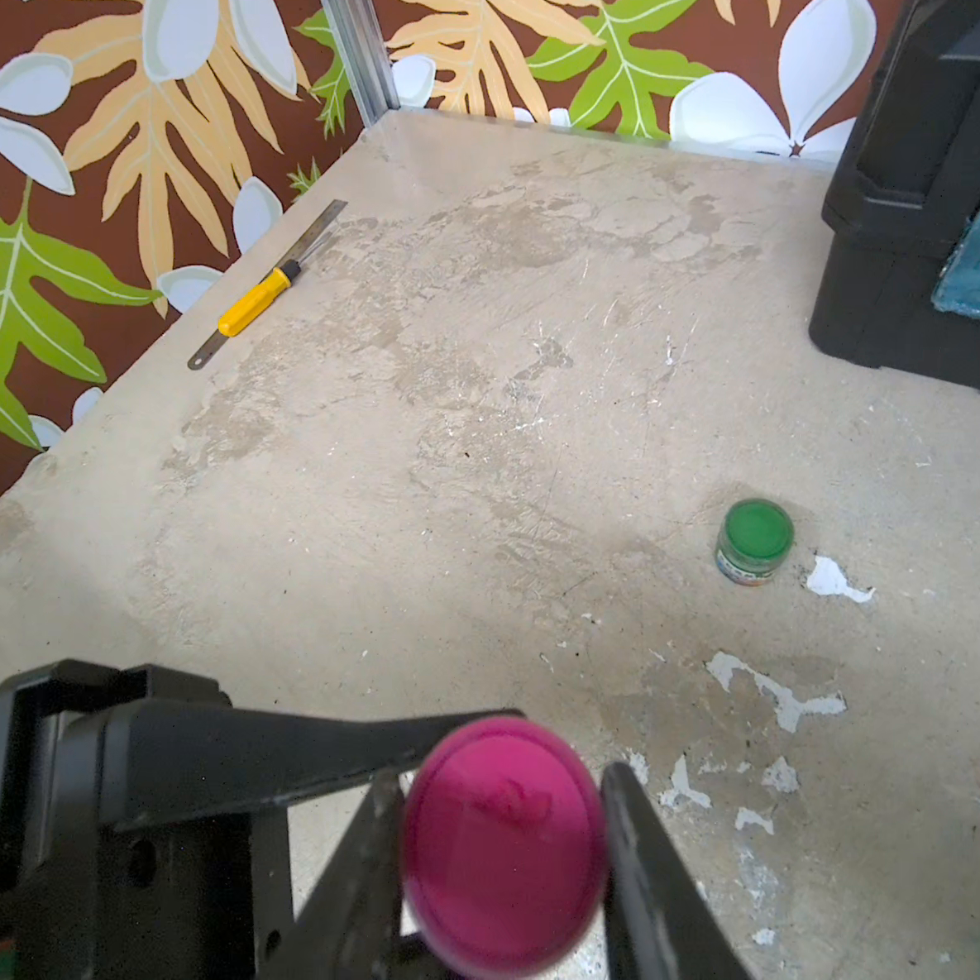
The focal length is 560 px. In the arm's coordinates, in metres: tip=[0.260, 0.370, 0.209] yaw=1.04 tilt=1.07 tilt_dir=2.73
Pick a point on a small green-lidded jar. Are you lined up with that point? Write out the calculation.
Small green-lidded jar: pixel (754, 537)
Spot straight below the gripper: (498, 800)
Offset right in the picture ≈ 0.096 m
Offset up in the picture ≈ 0.125 m
Picture right, in the arm's axes = (cos(yaw), sin(yaw)) = (cos(1.04), sin(1.04)) = (0.506, 0.862)
Picture up, in the arm's axes = (-sin(yaw), cos(yaw)) = (-0.862, 0.506)
Move = offset right × picture right + offset up × picture up = 0.096 × (0.506, 0.862) + 0.125 × (-0.862, 0.506) = (-0.059, 0.146) m
New position = tip + move = (0.260, 0.370) + (-0.059, 0.146) = (0.201, 0.516) m
Distance to move = √((-0.059)² + 0.146²) = 0.157 m
Lined up (within 0.02 m)? 0.157 ≥ 0.02, so no
